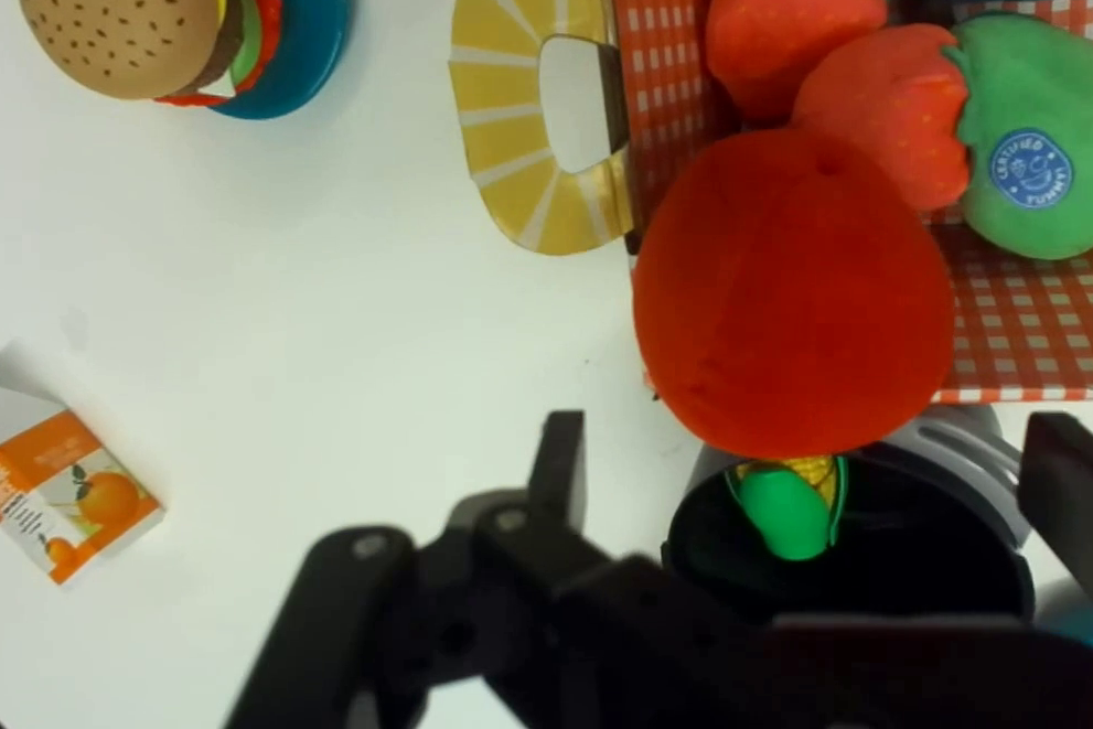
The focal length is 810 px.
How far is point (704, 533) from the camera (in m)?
0.303
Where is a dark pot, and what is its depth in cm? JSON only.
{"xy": [892, 554], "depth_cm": 31.1}
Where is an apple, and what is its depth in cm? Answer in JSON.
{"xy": [794, 298], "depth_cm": 17.0}
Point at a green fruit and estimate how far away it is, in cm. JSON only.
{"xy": [1074, 140], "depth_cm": 22.9}
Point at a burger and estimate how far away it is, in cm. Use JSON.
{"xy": [120, 13], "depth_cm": 26.5}
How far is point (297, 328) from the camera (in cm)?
37.3
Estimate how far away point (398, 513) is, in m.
0.399
